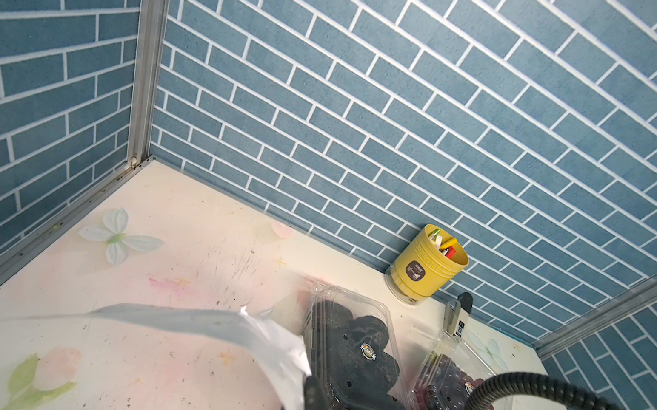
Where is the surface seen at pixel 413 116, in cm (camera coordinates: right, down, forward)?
(16.2, -16.0, 58.3)

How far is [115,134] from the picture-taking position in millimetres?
535

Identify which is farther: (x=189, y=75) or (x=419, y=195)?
(x=419, y=195)

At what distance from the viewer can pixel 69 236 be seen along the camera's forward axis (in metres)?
0.39

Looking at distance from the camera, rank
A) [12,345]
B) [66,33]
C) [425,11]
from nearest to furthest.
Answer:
[12,345] < [66,33] < [425,11]

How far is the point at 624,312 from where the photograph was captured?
778mm

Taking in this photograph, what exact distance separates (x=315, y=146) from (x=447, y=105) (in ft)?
0.86

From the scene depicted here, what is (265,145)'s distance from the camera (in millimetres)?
612

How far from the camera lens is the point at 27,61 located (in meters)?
0.32

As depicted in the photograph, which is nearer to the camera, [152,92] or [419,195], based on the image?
[152,92]

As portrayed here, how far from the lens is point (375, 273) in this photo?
0.72 meters

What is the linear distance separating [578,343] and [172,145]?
3.803ft

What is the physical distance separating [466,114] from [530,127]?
125 mm

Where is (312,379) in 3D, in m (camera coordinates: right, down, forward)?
(-0.005, 0.050, 0.085)

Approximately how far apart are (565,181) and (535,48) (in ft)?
0.92

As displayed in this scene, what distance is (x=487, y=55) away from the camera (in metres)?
0.53

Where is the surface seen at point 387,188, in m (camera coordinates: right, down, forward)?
(0.129, -0.033, 0.662)

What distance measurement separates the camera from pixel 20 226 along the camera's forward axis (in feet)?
1.25

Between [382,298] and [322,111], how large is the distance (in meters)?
0.41

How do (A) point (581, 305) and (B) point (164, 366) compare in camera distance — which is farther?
(A) point (581, 305)

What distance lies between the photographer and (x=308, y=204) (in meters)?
0.69

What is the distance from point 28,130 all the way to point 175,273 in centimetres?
26.2

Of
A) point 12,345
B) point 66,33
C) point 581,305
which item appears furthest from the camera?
point 581,305
